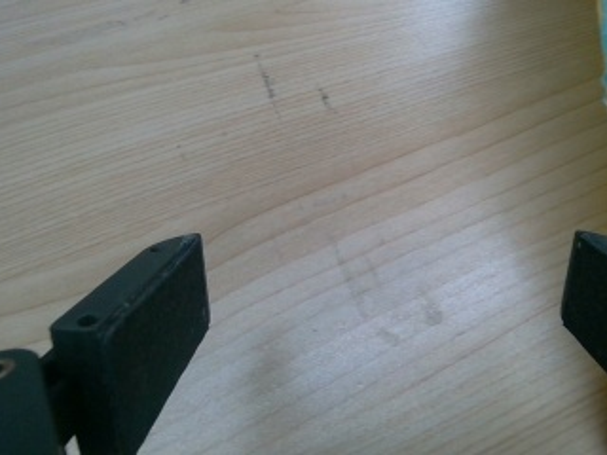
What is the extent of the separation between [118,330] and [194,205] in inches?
3.87

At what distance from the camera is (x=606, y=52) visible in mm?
168

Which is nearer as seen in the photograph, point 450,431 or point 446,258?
point 450,431

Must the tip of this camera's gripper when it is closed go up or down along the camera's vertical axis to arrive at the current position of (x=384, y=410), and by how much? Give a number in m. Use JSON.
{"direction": "down", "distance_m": 0.046}

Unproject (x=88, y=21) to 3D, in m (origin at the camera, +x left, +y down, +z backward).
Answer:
(0.108, -0.104, -0.217)

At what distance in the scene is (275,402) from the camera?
0.408ft

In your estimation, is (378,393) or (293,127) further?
(293,127)

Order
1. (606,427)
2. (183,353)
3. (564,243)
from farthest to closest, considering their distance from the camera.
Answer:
1. (564,243)
2. (606,427)
3. (183,353)

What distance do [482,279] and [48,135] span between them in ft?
0.604

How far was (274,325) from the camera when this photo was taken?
0.443 feet

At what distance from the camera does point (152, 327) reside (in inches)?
2.97

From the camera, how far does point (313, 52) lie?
19.2cm

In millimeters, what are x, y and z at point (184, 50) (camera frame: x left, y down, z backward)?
(56, -84, -200)

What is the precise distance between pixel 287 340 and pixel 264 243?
36mm

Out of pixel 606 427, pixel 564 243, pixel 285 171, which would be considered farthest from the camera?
pixel 285 171

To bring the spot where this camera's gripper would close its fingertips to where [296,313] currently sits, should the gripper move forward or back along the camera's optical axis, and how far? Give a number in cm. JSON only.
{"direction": "forward", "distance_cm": 2.4}

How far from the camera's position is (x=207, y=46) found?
0.657 ft

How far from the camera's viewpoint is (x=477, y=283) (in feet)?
0.436

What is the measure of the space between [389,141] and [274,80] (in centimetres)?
6.1

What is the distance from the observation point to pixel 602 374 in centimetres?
11.5

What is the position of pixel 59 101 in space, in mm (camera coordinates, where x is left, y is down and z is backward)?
(108, -56, -193)

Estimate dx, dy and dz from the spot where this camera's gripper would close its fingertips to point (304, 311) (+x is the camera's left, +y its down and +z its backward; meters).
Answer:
(0.020, 0.020, -0.024)

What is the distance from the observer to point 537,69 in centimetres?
17.3

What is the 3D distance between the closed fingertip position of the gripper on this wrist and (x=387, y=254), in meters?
0.031

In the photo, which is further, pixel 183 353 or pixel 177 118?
pixel 177 118

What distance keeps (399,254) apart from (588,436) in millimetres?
76

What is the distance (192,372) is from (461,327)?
8.6cm
